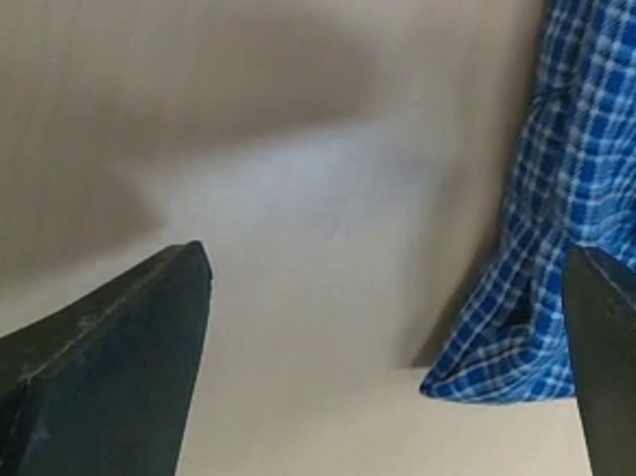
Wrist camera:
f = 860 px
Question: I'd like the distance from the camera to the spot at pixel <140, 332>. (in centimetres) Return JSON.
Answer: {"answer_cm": 12.1}

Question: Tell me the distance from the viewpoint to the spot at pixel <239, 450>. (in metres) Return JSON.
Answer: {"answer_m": 0.196}

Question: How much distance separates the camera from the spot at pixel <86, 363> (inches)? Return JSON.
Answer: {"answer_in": 4.0}

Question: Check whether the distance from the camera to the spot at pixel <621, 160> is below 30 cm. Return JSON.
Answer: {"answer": true}

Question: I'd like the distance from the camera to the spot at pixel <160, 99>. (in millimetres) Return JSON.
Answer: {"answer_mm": 151}

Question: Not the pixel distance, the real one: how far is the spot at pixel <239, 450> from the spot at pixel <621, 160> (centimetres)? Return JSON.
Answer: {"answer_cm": 10.4}

